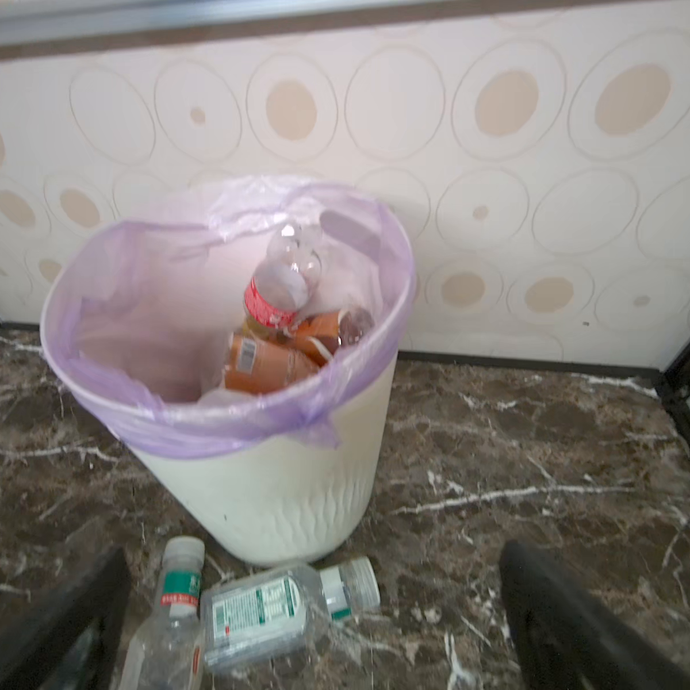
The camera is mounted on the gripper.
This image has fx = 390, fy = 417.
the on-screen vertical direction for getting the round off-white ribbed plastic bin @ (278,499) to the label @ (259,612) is down
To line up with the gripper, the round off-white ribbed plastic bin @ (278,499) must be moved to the right in this image.
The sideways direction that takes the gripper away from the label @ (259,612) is right.
